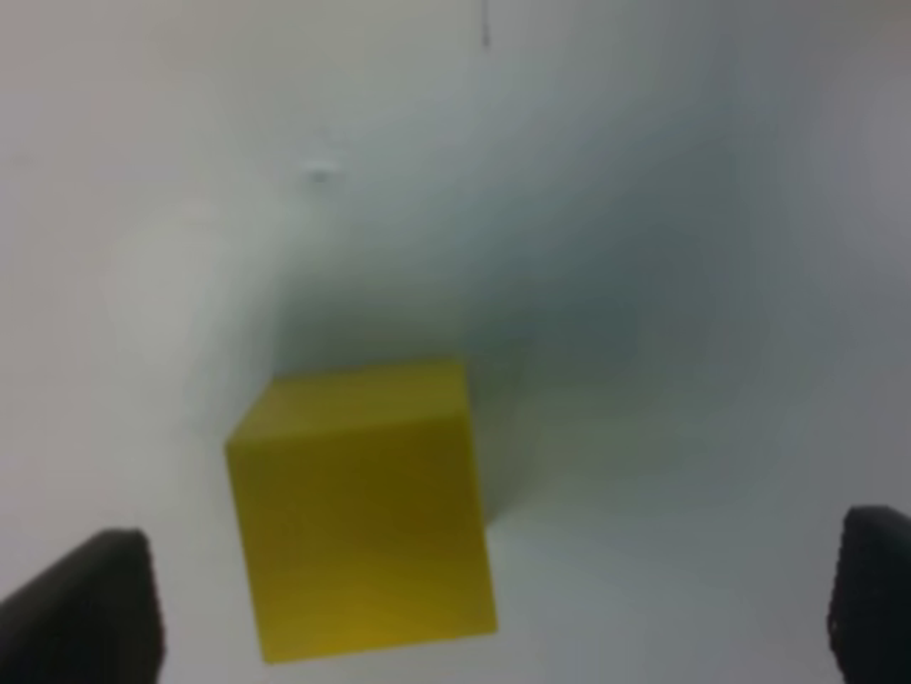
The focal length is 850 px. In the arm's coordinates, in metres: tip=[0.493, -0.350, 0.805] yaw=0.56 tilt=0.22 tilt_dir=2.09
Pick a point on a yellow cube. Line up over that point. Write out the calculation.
Yellow cube: at (362, 506)
Going straight down, the gripper lands at: (478, 509)
Error right in the picture ≈ -0.020 m
Error up in the picture ≈ 0.001 m
Picture right, in the arm's axes = (cos(yaw), sin(yaw)) = (cos(0.56), sin(0.56)) = (0.847, 0.531)
Picture up, in the arm's axes = (-sin(yaw), cos(yaw)) = (-0.531, 0.847)
Move = error right · picture right + error up · picture up = -0.020 · (0.847, 0.531) + 0.001 · (-0.531, 0.847) = (-0.017, -0.010) m
New position = tip + move = (0.493, -0.350) + (-0.017, -0.010) = (0.476, -0.360) m
Length of the move = √((-0.017)² + (-0.010)²) = 0.01972 m
Lined up before moving (within 0.02 m)? 0.01972 < 0.02, so yes
